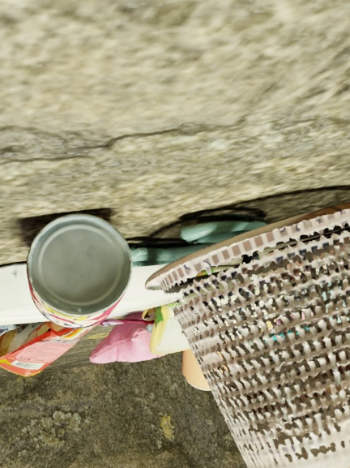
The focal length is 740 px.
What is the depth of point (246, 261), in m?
0.82
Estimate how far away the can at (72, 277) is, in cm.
50.4
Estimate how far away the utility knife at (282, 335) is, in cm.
103.4
